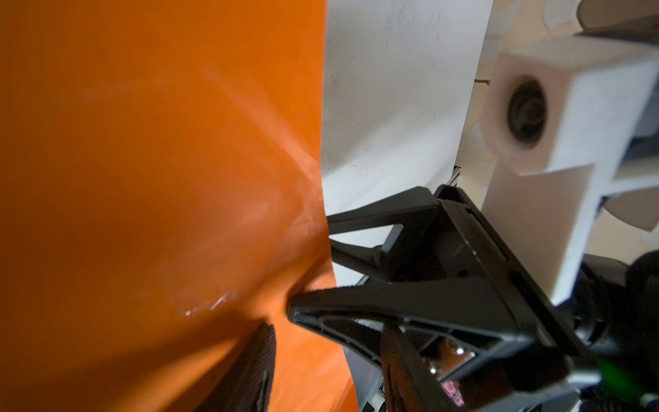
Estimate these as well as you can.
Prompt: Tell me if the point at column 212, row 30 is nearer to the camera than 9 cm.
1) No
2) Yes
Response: 2

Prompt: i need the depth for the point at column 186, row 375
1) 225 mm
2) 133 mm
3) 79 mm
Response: 3

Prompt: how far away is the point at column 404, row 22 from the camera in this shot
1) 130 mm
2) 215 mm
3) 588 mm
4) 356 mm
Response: 2

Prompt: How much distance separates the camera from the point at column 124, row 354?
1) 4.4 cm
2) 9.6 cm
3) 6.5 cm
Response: 3

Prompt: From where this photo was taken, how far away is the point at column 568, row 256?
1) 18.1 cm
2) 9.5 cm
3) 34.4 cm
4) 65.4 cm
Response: 2

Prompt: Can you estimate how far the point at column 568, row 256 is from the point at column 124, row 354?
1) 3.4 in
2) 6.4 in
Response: 2

